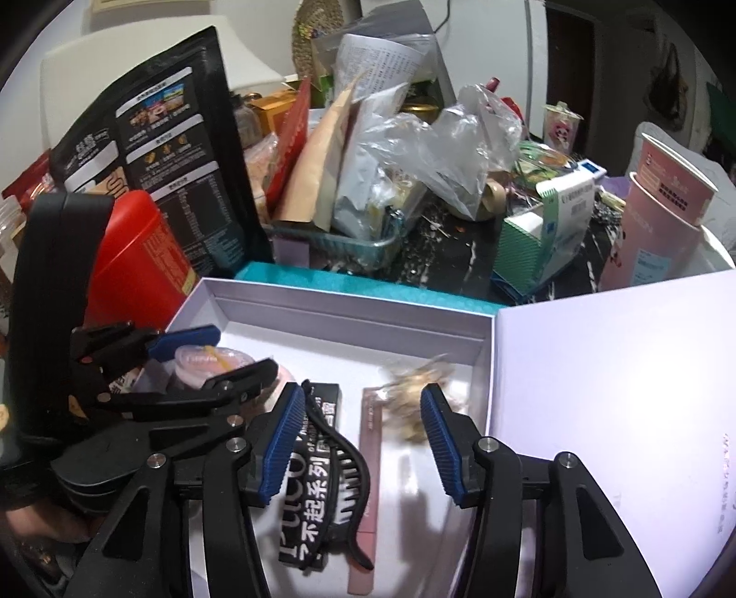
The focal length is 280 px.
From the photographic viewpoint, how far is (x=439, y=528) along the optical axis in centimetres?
12.5

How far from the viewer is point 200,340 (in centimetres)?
17.4

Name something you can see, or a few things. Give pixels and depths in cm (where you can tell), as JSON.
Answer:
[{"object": "black hair clip", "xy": [343, 460], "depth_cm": 13.5}, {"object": "blurred tan hair ornament", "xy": [414, 396]}]

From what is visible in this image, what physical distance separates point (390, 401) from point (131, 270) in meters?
0.200

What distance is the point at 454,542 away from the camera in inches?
3.95

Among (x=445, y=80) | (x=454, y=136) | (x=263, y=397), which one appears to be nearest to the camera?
(x=263, y=397)

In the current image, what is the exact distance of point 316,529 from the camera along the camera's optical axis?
0.118 meters

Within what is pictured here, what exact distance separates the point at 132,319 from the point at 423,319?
210 millimetres

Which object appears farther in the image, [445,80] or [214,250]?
[445,80]

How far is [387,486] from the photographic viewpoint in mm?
147

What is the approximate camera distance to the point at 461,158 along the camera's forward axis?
0.199m

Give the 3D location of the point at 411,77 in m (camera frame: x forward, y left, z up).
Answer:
(0.259, -0.061, 0.295)

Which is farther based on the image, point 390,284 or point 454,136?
point 390,284

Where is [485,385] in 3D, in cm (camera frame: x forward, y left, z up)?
(13.5, -6.4, -3.7)

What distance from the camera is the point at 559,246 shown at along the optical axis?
0.201m

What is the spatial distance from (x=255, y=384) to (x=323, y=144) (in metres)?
0.208

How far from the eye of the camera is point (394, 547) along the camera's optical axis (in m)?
0.122

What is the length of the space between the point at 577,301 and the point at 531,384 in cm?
5.4
